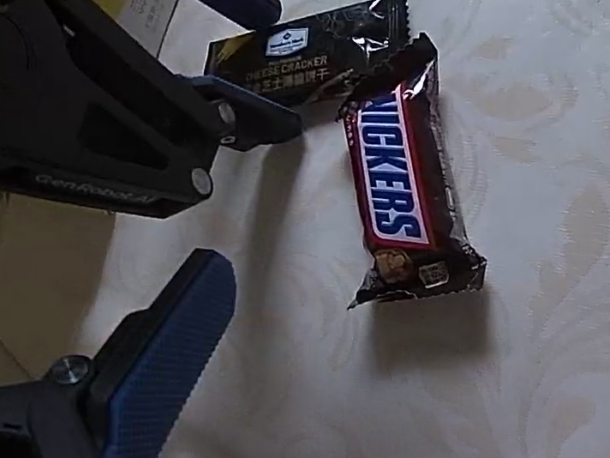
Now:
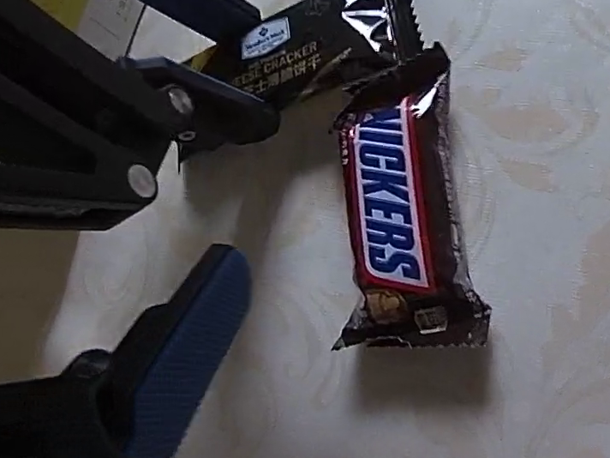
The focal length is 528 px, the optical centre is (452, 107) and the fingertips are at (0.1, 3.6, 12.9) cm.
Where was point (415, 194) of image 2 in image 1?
[412, 164]
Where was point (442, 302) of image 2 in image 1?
[442, 257]
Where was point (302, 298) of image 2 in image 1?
[318, 267]
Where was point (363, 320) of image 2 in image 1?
[374, 280]
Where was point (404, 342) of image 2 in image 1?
[411, 294]
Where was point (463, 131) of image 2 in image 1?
[456, 112]
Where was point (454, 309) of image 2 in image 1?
[453, 263]
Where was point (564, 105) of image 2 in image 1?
[545, 86]
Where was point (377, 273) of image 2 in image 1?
[383, 235]
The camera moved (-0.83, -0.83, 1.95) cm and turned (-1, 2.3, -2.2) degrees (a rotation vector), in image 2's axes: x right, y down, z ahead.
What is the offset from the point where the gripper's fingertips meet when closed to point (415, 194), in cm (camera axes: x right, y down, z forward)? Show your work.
Match in image 1: (412, 164)
Lens distortion: small
With the camera's turn undone = (412, 164) rotated by (1, -2.3, 2.2) degrees = (389, 153)
Parallax in y = 153 - 194 = -41 px
Pixels from centre = 153 - 107 = 46 px
Depth = (focal length × move down - pixels from centre × move ahead) / parallax = (528 × (-0.83) - 46 × 1.95) / (-41) = (-438.24 - 89.7) / (-41) = -527.94 / (-41) = 12.9 cm
Right of the camera = (x - centre x) × depth / focal length = (415 - 452) × 12.9 / 528 = -0.9 cm
Down from the camera = (y - centre y) × depth / focal length = (194 - 107) × 12.9 / 528 = 2.1 cm
From the fingertips = (right, down, depth) - fingertips = (-0.9, 2.1, 12.9) - (0.1, 3.6, 12.9) = (-1.0, -1.5, 0.0) cm
Between the fingers? maybe
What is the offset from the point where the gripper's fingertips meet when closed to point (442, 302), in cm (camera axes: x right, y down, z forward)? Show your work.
Match in image 1: (442, 257)
Lens distortion: too large to triangulate
Depth by eye ≈ 12.4 cm
Right of the camera ≈ -0.2 cm
Down from the camera ≈ 4.8 cm
From the fingertips = (right, down, depth) - fingertips = (-0.2, 4.8, 12.4) - (0.1, 3.6, 12.9) = (-0.3, 1.2, -0.5) cm
Between the fingers? yes
